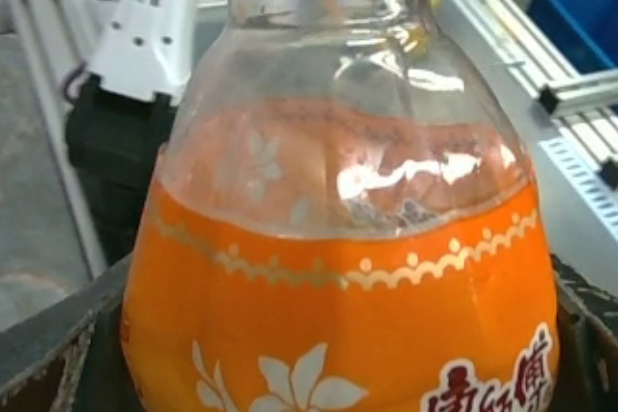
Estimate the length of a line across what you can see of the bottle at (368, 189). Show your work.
Real size ≈ 4.8 cm
Edge pixels: (151, 189), (534, 189)
Size in pixels = 534 - 151 = 383 px
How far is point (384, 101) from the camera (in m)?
0.087
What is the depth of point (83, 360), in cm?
8.6
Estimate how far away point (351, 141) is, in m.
0.084
